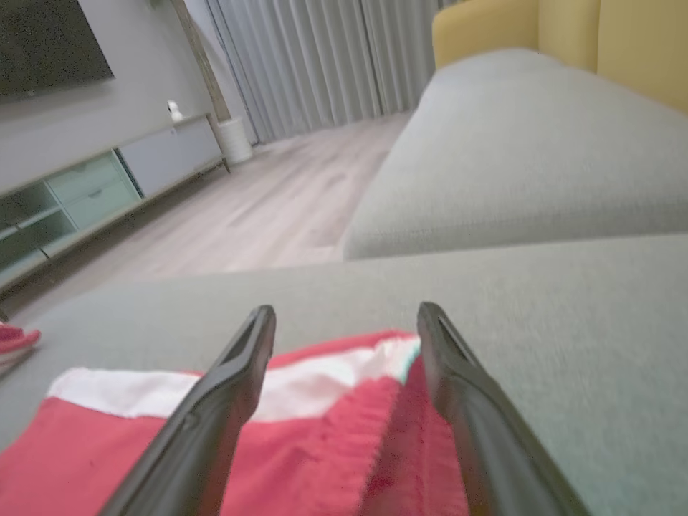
How far off is pixel (528, 233) from pixel (349, 94)?
A. 14059 millimeters
B. 3453 millimeters
C. 6968 millimeters
Answer:
B. 3453 millimeters
If you measured straight from pixel (73, 396) to pixel (44, 471) with a ruler, what would you get?
A. 31 millimeters
B. 60 millimeters
C. 116 millimeters
D. 222 millimeters
Answer:
B. 60 millimeters
Check whether the distance from the camera to pixel (534, 263) is below 100 millimeters.
A. Yes
B. No
Answer:
B. No
please estimate depth for pixel (44, 471)
A. 102 millimeters
B. 201 millimeters
Answer:
B. 201 millimeters
